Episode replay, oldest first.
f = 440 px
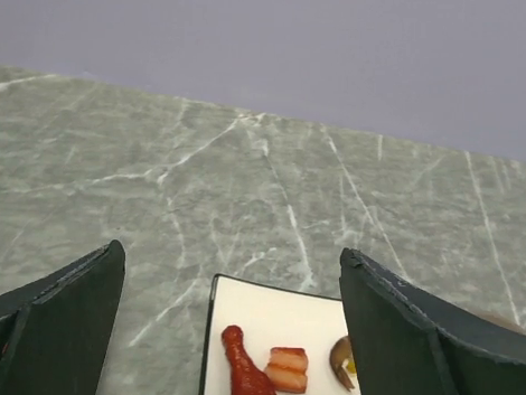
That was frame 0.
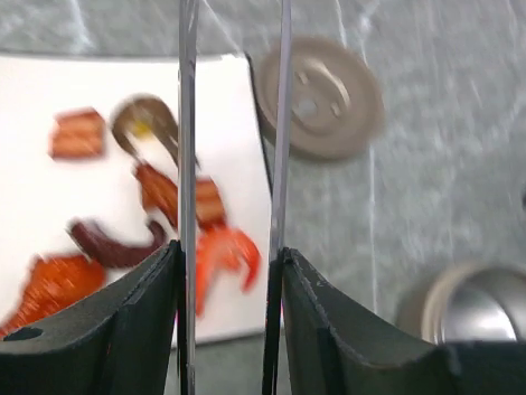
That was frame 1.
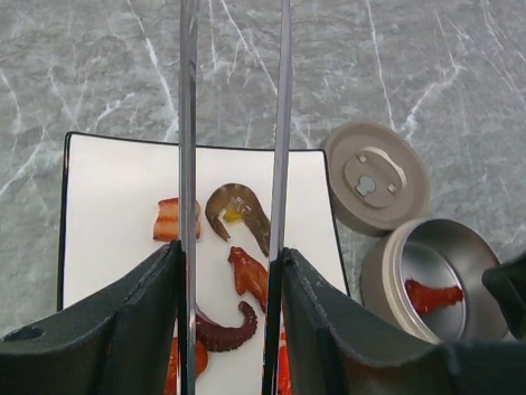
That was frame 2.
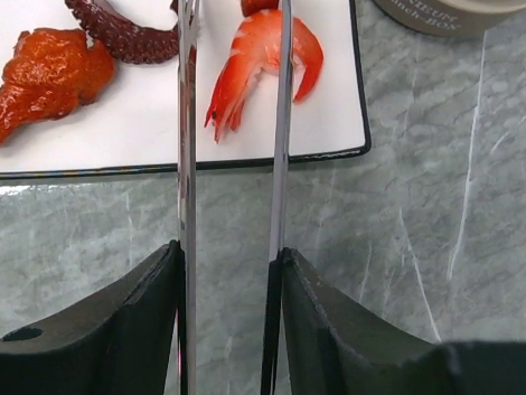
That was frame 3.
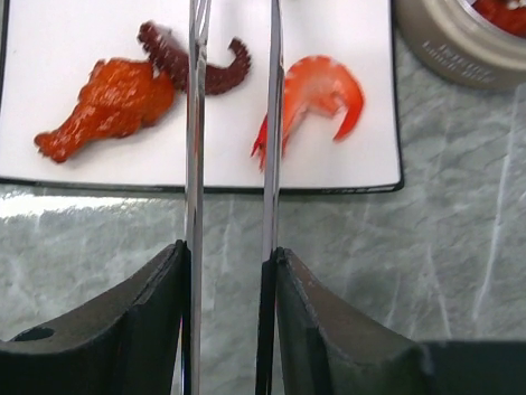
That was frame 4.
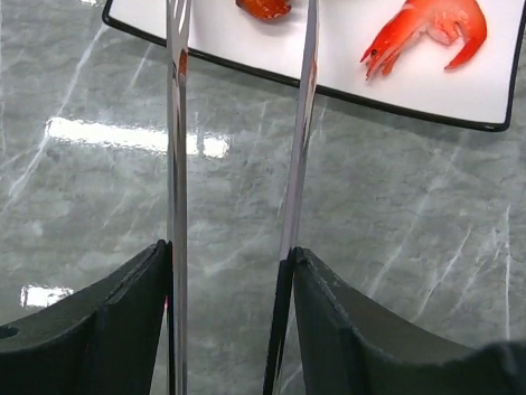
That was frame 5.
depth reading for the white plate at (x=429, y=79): 9 inches
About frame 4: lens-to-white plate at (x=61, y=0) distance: 9 inches
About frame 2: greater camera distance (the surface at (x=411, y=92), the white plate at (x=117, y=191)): The surface at (x=411, y=92)
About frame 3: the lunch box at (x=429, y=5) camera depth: 9 inches
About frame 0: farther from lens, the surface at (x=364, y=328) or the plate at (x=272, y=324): The plate at (x=272, y=324)
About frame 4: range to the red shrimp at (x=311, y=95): 9 inches
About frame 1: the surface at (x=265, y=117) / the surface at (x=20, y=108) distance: 7 inches
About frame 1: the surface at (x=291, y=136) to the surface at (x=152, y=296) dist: 10 inches
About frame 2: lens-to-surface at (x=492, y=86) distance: 23 inches
